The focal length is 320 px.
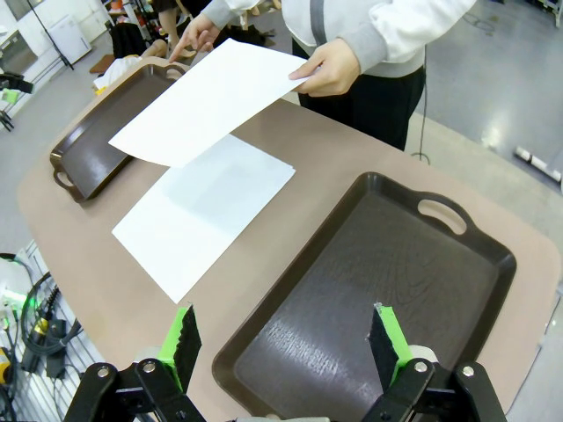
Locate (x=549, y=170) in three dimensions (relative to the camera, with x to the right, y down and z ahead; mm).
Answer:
(1538, -287, 1361)

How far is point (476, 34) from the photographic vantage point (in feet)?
6.811

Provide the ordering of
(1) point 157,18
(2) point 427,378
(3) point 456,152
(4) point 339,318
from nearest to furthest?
(2) point 427,378
(4) point 339,318
(3) point 456,152
(1) point 157,18

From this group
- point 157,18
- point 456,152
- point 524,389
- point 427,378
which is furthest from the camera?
point 157,18

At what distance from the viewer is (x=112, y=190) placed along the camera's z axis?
595 millimetres

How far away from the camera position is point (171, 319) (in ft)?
1.479

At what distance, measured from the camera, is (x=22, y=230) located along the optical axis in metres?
1.833

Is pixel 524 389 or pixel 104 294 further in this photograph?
pixel 524 389

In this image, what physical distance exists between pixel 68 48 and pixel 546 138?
4.698 metres

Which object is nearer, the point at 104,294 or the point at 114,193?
the point at 104,294

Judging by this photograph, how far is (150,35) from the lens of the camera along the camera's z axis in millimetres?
2406

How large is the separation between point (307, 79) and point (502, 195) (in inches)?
57.62

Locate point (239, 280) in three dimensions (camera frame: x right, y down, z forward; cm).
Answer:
(-6.7, 8.9, 46.5)

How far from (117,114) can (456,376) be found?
2.822ft

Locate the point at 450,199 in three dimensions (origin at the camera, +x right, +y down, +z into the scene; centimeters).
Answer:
(27.3, -3.5, 47.1)

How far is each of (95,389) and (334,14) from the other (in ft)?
2.093

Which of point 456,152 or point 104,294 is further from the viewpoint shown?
point 456,152

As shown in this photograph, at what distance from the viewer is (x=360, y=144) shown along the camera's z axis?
0.549 m

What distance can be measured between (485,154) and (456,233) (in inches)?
56.67

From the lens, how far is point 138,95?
0.733m

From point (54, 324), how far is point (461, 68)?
2.636 metres

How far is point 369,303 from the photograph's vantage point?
41.5 centimetres

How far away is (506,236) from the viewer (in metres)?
0.427
